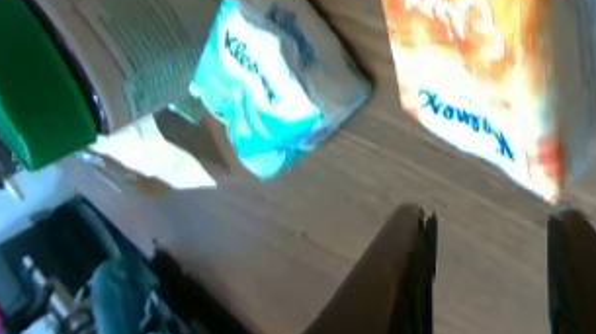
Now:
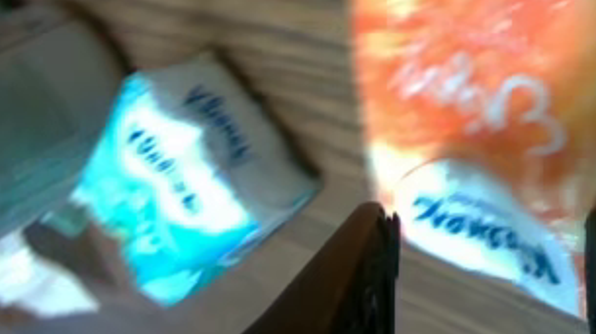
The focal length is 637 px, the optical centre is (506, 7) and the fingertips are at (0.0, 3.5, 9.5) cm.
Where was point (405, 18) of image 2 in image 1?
out of view
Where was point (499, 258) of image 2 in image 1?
[480, 141]
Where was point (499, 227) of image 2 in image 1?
[475, 115]
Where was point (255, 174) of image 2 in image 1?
[319, 76]
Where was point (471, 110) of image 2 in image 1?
[446, 21]
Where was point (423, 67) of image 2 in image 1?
out of view
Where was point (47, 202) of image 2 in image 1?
[170, 94]
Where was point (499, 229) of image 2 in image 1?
[476, 117]
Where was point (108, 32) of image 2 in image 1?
out of view
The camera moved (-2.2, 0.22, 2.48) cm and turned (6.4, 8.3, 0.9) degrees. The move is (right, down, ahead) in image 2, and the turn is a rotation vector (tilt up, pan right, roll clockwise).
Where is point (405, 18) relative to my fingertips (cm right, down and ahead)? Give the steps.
Match in image 1: out of view, so can't triangulate
Estimated depth: about 9.9 cm
Right of the camera = (x - centre x) * depth / focal length = (405 - 506) * 9.9 / 637 = -1.6 cm
Down from the camera = (y - centre y) * depth / focal length = (18 - 7) * 9.9 / 637 = 0.2 cm
Offset = (right, down, depth) - fingertips = (-1.6, 0.2, 9.9) - (0.0, 3.5, 9.5) = (-1.6, -3.3, 0.4) cm
Between the fingers? no
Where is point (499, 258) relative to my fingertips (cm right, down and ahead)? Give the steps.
Match in image 1: (480, 141)
Lens distortion: small
With the camera's turn undone = (480, 141) rotated by (-6.4, -8.3, -0.9) degrees = (387, 222)
Disparity in x = 387 - 499 = -112 px
Pixels from centre = 387 - 506 = -119 px
Depth = (focal length * move right - pixels from centre * move ahead) / disparity = (637 * (-2.2) - (-119) * 2.48) / (-112) = (-1401.4 - (-295.12)) / (-112) = -1106.28 / (-112) = 9.9 cm
Right of the camera = (x - centre x) * depth / focal length = (499 - 506) * 9.9 / 637 = -0.1 cm
Down from the camera = (y - centre y) * depth / focal length = (258 - 7) * 9.9 / 637 = 3.9 cm
Offset = (right, down, depth) - fingertips = (-0.1, 3.9, 9.9) - (0.0, 3.5, 9.5) = (-0.1, 0.4, 0.4) cm
Between the fingers? yes
